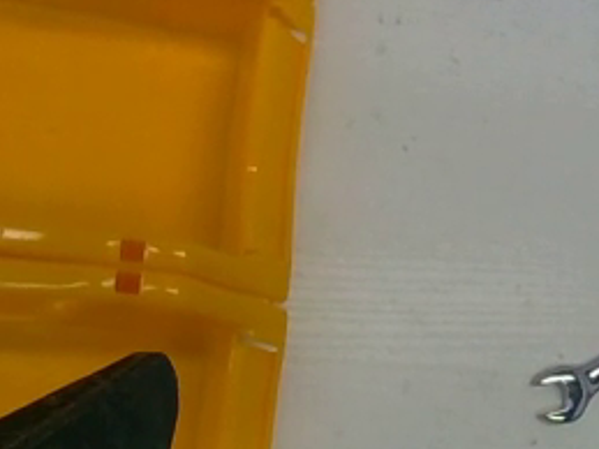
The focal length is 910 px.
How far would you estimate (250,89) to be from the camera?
1.114 ft

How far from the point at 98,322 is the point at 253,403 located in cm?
5.7

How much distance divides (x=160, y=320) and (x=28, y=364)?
67mm

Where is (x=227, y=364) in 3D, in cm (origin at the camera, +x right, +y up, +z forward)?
(-2.3, -4.7, 31.3)

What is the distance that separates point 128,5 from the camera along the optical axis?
356 mm

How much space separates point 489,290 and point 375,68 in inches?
4.24

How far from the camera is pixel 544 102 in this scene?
407mm

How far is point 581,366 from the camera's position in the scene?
38.0 cm

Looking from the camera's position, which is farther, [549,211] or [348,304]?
[549,211]

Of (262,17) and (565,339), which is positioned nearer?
(262,17)

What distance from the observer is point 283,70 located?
0.34 meters

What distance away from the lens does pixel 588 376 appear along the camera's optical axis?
0.38 metres

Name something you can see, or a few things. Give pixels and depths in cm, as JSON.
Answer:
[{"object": "yellow tray", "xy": [33, 98], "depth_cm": 36.3}]

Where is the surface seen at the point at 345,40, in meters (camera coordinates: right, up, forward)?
(0.021, 0.079, 0.395)

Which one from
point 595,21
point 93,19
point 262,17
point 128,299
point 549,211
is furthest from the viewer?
point 595,21

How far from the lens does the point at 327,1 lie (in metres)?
0.40

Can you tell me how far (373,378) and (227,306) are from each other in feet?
0.30

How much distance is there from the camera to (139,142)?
1.203 feet
